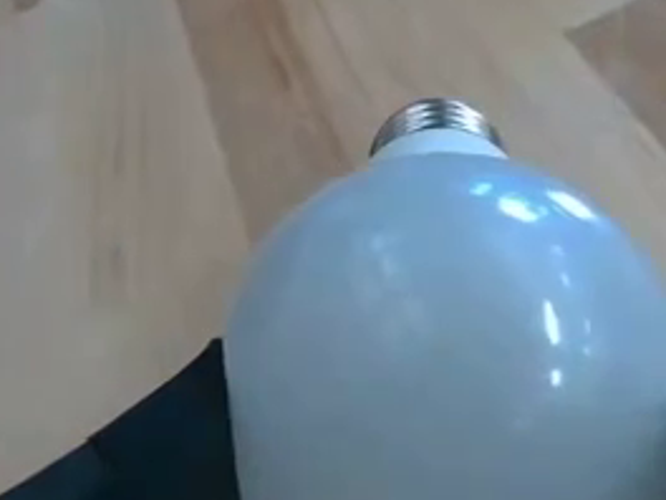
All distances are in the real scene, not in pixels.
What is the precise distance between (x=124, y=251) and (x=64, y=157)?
46 mm

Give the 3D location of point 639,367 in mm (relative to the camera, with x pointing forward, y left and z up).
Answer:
(81, -31, -12)

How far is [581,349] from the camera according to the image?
0.079 metres

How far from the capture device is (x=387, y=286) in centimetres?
8.0

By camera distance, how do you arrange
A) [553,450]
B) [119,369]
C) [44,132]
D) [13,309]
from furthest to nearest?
[44,132], [13,309], [119,369], [553,450]

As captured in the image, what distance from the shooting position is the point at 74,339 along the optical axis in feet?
0.607

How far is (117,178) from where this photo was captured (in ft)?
0.700

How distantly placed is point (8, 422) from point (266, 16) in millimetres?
130

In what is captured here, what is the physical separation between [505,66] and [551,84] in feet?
0.043

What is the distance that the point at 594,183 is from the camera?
0.536ft

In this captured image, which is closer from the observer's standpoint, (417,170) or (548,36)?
(417,170)

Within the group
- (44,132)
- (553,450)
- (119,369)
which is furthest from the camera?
(44,132)

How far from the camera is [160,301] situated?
0.601 ft

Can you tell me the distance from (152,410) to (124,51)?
188 mm

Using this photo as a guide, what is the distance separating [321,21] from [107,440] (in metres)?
0.171

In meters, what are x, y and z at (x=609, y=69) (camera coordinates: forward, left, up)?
(0.181, -0.062, 0.041)

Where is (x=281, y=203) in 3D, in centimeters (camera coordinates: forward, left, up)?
(18.9, 1.2, 1.1)

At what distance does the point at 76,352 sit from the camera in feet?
0.598

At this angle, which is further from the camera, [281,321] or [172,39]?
[172,39]

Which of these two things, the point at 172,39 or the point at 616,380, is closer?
the point at 616,380

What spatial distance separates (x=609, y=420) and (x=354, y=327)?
26 mm

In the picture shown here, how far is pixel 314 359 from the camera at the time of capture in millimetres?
82

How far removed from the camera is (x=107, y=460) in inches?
2.82
